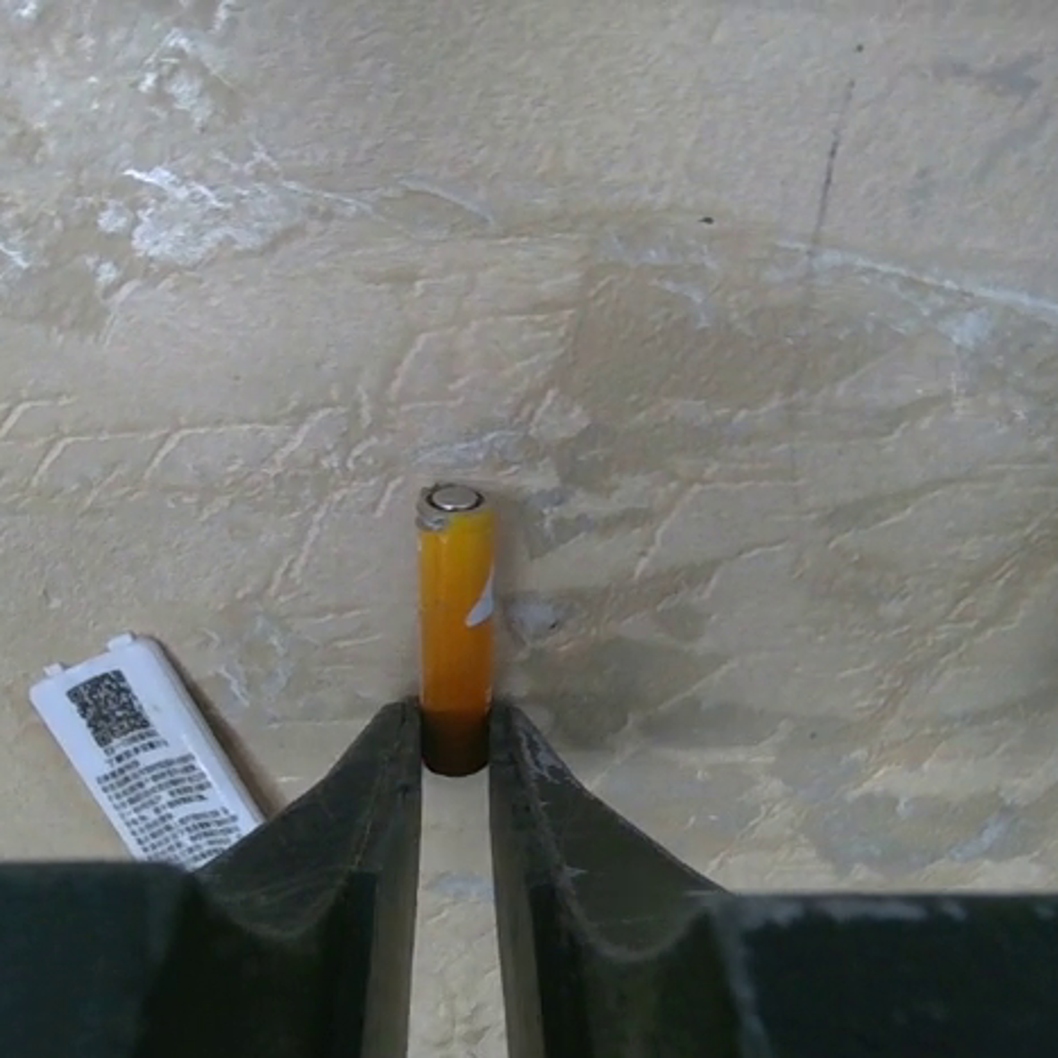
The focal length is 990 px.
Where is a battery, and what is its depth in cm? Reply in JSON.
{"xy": [451, 508], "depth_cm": 12.9}
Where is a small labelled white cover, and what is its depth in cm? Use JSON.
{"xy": [118, 712], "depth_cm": 15.1}
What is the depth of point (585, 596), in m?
0.140
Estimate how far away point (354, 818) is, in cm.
9.5
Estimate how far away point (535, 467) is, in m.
0.132
